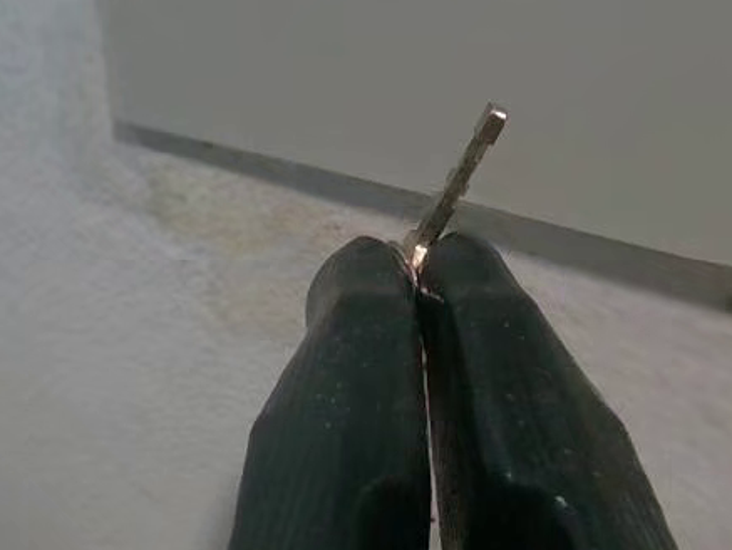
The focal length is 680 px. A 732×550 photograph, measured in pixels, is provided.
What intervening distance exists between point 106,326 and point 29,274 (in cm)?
2.9

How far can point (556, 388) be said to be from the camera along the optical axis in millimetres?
66

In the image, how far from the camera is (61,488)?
253 mm

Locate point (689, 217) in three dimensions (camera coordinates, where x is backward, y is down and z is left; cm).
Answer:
(-11.2, -1.0, -5.3)

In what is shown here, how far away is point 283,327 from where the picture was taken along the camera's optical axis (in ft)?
0.55

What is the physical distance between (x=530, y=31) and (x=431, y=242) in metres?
0.04

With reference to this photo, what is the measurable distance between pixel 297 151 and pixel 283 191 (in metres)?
0.01

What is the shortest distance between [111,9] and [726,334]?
13.7cm

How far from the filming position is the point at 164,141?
0.503 feet

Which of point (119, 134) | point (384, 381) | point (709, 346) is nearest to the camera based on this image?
point (384, 381)

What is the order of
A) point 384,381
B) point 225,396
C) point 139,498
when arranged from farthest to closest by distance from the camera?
point 139,498
point 225,396
point 384,381

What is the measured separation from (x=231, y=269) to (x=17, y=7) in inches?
3.09

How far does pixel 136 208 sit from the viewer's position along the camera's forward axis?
0.552ft

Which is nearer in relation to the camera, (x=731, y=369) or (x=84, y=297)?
(x=731, y=369)

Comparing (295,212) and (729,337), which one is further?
(295,212)

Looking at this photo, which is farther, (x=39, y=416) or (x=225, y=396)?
(x=39, y=416)

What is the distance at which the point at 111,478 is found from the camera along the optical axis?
0.23 metres

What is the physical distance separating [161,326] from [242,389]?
0.093 ft

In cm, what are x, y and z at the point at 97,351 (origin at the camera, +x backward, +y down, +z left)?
(-20.3, 2.3, 8.1)

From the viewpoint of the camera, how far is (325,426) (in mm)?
61

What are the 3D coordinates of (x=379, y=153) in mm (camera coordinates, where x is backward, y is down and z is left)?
(-128, -23, -2)

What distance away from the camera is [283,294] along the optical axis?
0.534 ft

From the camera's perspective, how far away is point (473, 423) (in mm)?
65
